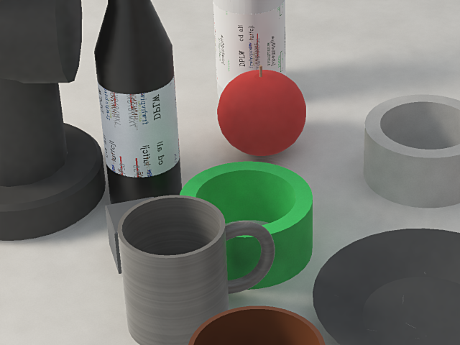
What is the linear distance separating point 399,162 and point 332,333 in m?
0.20

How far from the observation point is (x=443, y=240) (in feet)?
2.94

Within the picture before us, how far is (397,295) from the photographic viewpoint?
34.20 inches

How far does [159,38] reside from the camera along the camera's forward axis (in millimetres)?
898

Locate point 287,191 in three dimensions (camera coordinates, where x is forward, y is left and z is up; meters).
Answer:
(0.924, -0.044, -0.015)

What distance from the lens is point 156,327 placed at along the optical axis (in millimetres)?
819

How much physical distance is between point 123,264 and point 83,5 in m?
0.56

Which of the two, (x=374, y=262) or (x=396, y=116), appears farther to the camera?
(x=396, y=116)

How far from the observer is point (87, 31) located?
125.3 centimetres

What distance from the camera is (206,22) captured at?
126.2 cm

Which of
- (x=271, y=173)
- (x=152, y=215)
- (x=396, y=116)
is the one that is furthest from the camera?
(x=396, y=116)

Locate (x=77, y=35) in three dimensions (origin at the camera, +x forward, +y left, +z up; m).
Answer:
(0.942, 0.120, 0.108)

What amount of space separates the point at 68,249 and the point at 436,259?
0.28 metres

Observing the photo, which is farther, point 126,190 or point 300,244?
point 126,190

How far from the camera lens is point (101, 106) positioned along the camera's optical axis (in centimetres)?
93.0

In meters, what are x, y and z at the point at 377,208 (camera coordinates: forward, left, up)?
(0.968, -0.119, -0.029)

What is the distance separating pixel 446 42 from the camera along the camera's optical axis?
1205 mm

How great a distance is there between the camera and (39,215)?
3.069ft

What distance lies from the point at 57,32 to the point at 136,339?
227 millimetres

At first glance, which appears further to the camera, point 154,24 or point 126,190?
point 126,190

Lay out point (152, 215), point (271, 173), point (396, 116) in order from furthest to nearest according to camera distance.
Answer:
point (396, 116)
point (271, 173)
point (152, 215)

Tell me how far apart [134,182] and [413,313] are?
9.67 inches

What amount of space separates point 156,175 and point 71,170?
0.07 metres
